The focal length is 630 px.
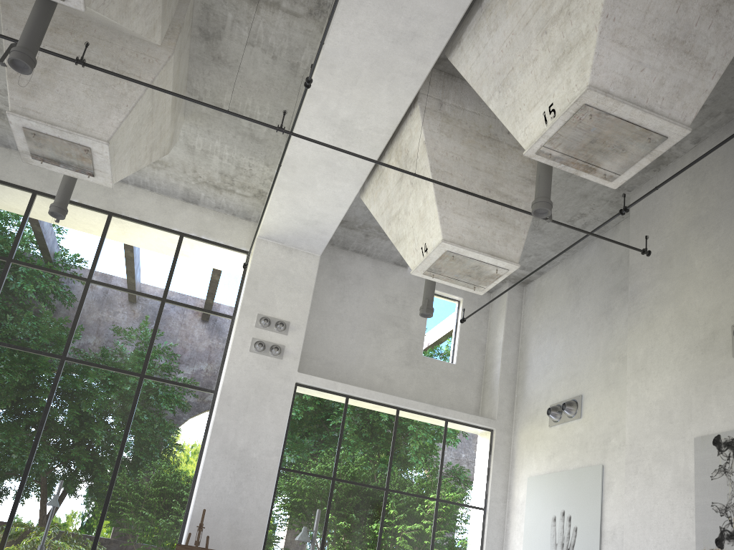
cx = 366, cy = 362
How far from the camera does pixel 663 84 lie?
5.91m

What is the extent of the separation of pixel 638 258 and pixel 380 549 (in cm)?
2145

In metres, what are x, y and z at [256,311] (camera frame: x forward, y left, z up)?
(12.87, 2.26, 1.04)

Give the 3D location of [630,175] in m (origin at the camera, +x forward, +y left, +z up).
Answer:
(6.82, -2.85, 2.02)

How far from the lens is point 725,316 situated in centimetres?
851

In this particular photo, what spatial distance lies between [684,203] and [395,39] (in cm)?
522

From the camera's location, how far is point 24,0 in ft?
25.3

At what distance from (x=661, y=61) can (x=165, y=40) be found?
6.00m

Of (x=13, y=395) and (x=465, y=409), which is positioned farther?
(x=13, y=395)

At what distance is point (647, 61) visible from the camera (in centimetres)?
581

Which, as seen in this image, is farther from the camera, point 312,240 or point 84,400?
point 84,400

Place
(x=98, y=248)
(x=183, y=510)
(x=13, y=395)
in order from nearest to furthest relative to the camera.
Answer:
(x=98, y=248) → (x=13, y=395) → (x=183, y=510)

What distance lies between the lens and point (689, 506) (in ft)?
27.2

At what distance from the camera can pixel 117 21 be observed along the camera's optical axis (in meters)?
6.26

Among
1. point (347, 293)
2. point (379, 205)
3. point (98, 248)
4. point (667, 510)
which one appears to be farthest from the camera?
point (347, 293)

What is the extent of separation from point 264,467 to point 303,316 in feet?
10.6

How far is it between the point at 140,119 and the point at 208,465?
622 cm

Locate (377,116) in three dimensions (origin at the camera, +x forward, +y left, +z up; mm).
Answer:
(9290, -153, 3635)

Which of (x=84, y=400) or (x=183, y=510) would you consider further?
(x=183, y=510)

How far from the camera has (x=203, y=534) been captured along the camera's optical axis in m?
11.4

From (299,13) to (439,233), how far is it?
3.61 m

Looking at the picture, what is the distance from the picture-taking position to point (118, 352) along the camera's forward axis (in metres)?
27.7

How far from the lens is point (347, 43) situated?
810 cm
